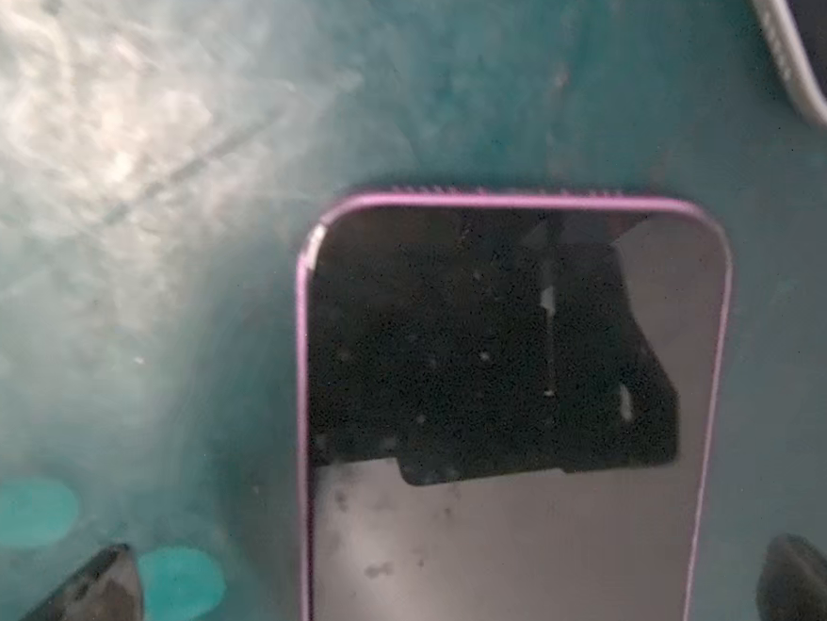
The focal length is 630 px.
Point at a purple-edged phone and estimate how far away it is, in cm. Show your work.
Position in the image: (509, 327)
Edges: (300, 496), (700, 496)
Size in the image = 700 - 300 = 400 px
Actual size ≈ 7.8 cm
Depth = focal length × actual size / size in the image = 630 × 7.8 / 400 = 12.3 cm
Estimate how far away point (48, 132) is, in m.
0.10
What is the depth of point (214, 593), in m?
0.12
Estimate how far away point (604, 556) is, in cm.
12.5
